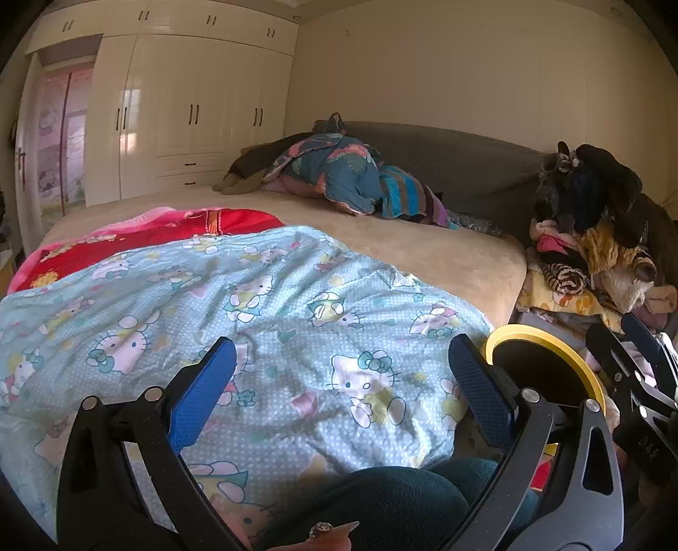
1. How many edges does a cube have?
12 edges
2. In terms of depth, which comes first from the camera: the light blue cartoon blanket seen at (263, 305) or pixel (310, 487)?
pixel (310, 487)
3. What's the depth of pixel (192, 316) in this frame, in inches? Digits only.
13.0
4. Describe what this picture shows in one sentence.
A bedroom seen from behind a black gripper, with a light blue cartoon-print blanket spread over a large bed, white wardrobes along the wall and clothes piled up on the right.
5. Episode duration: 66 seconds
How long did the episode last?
66 seconds
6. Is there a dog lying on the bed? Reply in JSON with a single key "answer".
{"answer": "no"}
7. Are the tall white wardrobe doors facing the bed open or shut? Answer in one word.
Shut
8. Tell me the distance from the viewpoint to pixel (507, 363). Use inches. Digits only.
15.0
